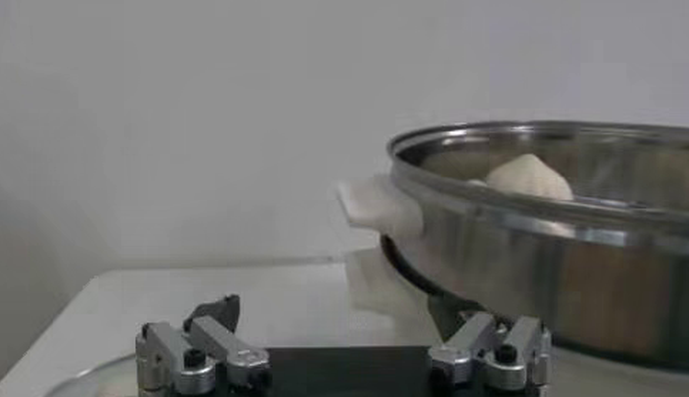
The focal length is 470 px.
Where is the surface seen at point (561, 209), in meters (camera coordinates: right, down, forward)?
(0.097, 0.005, 0.218)

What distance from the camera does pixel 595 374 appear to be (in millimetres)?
230

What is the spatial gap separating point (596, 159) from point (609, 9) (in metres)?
0.298

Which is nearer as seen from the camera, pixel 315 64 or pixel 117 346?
pixel 117 346

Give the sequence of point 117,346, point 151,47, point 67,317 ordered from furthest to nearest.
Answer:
point 151,47 → point 67,317 → point 117,346

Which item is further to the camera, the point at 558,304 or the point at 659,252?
the point at 558,304

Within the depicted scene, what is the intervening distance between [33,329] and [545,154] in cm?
72.1

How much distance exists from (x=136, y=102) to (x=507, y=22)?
48.9 centimetres

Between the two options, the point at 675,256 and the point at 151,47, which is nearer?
the point at 675,256

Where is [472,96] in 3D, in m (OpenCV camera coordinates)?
(0.170, -0.136, 0.636)

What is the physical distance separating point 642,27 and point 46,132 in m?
0.793

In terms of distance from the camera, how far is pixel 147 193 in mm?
623

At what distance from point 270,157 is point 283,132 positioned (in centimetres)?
3.9

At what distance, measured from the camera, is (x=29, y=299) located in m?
0.647

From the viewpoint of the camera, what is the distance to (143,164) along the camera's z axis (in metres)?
0.611

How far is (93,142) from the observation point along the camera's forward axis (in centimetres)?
59.5

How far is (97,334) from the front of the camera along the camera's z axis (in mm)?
490

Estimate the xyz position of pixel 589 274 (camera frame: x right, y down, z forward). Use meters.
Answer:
(0.110, 0.034, 0.219)

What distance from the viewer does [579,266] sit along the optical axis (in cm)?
22.0

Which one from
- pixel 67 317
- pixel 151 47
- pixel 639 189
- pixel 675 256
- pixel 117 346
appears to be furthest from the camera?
pixel 151 47

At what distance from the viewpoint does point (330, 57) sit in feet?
1.967

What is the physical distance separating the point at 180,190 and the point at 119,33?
213mm

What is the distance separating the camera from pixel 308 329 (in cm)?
51.4
